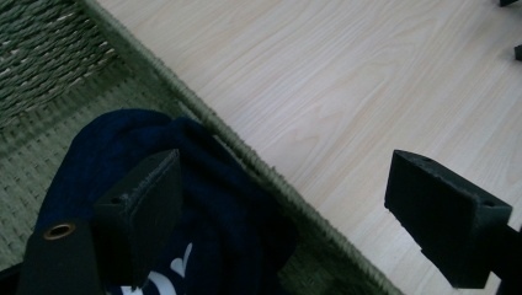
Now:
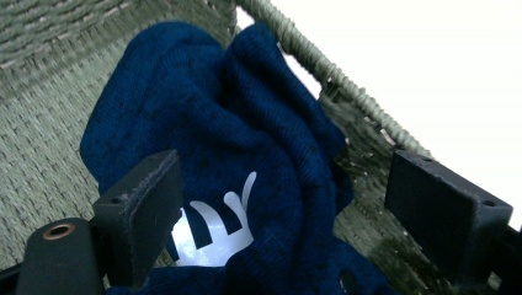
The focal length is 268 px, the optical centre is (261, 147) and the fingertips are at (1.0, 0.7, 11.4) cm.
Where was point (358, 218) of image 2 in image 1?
[310, 260]
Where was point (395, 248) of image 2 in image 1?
[346, 288]
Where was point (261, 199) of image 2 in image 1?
[193, 272]
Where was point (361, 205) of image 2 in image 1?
[312, 248]
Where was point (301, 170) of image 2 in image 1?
[226, 242]
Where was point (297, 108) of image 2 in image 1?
[224, 185]
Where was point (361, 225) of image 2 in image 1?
[313, 267]
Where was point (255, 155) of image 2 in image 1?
[193, 227]
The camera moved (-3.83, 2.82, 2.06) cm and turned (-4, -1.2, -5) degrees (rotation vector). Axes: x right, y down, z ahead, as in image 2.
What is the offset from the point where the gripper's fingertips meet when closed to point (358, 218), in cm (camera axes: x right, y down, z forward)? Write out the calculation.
Same point in image 1: (310, 260)
Lens distortion: small
Without the rotation = (310, 260) rotated by (4, 1.2, 5) degrees = (305, 243)
Shift in x = 305 - 358 = -53 px
Pixels from centre = 305 - 261 = 44 px
Depth = (focal length * move right - pixels from centre * move ahead) / shift = (268 * (-3.83) - 44 * 2.06) / (-53) = (-1026.44 - 90.64) / (-53) = -1117.08 / (-53) = 21.1 cm
Right of the camera = (x - centre x) * depth / focal length = (358 - 261) * 21.1 / 268 = 7.6 cm
Down from the camera = (y - centre y) * depth / focal length = (218 - 147) * 21.1 / 268 = 5.6 cm
Offset = (right, down, depth) - fingertips = (7.6, 5.6, 21.1) - (1.0, 0.7, 11.4) = (6.6, 4.9, 9.7) cm
Between the fingers? no
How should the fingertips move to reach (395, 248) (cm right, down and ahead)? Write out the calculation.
Same point in image 1: (346, 288)
Lens distortion: small
Without the rotation = (346, 288) rotated by (4, 1.2, 5) degrees = (338, 273)
Shift in x = 338 - 395 = -57 px
Pixels from centre = 338 - 261 = 77 px
Depth = (focal length * move right - pixels from centre * move ahead) / shift = (268 * (-3.83) - 77 * 2.06) / (-57) = (-1026.44 - 158.62) / (-57) = -1185.06 / (-57) = 20.8 cm
Right of the camera: about 10.5 cm
Down from the camera: about 8.0 cm
Offset = (right, down, depth) - fingertips = (10.5, 8.0, 20.8) - (1.0, 0.7, 11.4) = (9.5, 7.3, 9.4) cm
Between the fingers? no
